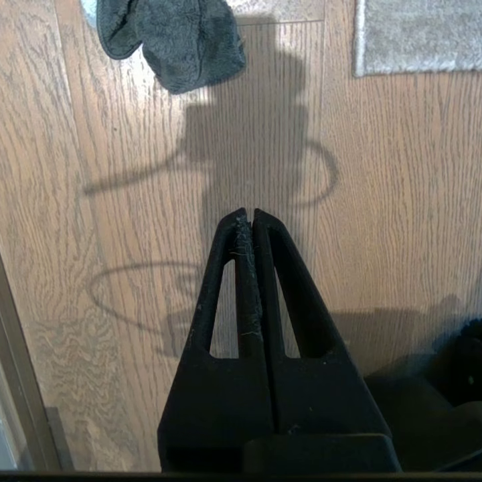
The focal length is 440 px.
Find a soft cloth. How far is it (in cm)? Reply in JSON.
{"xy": [183, 29], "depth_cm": 35.3}
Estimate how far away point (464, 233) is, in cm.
50.2
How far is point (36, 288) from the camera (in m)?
0.534
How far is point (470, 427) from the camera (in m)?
0.366
